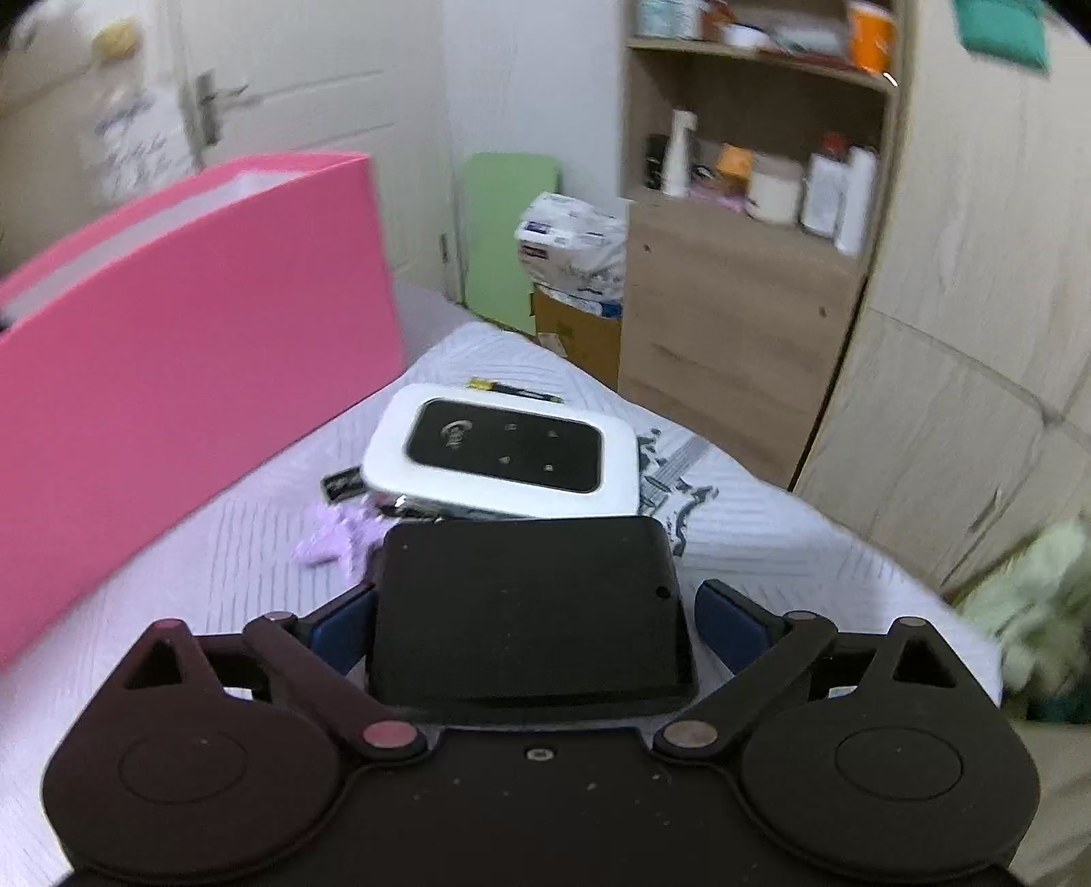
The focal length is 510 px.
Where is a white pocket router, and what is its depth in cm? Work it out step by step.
Location: (504, 456)
Endpoints: (367, 446), (639, 459)
Apparent size = √((639 − 367)² + (459 − 446)²) = 272 px
Physical size ≈ 10.2 cm
Depth = focal length × physical size ÷ apparent size = 510 × 10.2 ÷ 272 = 19.1 cm
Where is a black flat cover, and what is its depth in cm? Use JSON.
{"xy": [532, 608], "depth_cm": 12.0}
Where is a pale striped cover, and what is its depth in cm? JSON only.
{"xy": [783, 546], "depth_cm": 17.7}
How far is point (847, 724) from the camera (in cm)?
5.3
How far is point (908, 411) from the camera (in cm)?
66.1
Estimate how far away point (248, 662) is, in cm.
7.9
